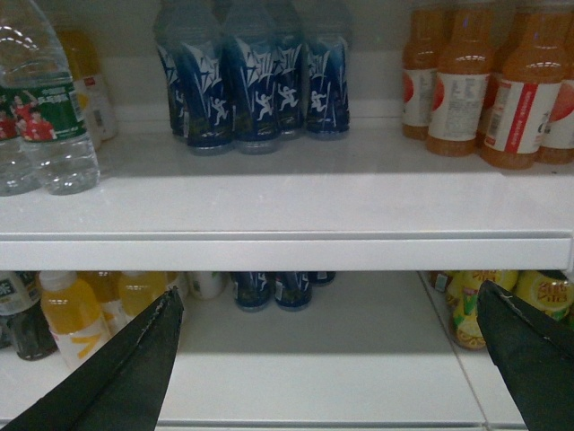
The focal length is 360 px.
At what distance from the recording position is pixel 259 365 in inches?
22.26

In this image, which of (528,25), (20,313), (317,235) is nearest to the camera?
(317,235)

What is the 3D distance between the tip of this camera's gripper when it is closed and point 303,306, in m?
0.569

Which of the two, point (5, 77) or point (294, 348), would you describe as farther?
point (294, 348)

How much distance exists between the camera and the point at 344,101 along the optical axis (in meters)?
0.536

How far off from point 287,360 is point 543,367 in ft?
1.739

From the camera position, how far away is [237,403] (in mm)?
512

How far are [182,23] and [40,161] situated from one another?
0.772 feet

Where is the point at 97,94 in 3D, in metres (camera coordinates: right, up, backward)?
(-0.298, 0.197, -0.540)

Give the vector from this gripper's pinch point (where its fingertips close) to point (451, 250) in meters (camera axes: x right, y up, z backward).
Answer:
(0.135, -0.001, -0.228)

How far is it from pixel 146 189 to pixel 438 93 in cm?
38.2

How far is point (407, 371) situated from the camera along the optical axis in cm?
54.7

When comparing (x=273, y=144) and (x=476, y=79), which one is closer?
(x=476, y=79)

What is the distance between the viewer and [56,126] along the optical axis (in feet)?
1.215

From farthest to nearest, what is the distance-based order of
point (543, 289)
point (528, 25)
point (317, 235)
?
point (543, 289) > point (528, 25) > point (317, 235)

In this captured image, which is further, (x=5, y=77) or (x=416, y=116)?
(x=416, y=116)

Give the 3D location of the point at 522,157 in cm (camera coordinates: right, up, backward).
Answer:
(28.4, 8.4, -44.6)

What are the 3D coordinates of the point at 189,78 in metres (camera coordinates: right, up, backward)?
(-0.136, 0.190, -0.464)

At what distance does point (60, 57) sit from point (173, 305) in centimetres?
39.0

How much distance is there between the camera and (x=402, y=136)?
0.567 m

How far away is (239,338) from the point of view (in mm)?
611

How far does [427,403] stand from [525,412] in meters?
0.485

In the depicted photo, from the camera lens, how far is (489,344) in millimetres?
96

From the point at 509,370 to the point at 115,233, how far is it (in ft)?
1.092

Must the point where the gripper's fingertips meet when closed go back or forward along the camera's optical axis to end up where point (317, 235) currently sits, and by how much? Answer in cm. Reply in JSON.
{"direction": "forward", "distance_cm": 23.1}

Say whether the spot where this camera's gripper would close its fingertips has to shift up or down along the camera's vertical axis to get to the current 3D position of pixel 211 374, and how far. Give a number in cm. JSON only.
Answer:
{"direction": "down", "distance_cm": 20.8}

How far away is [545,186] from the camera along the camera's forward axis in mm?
416
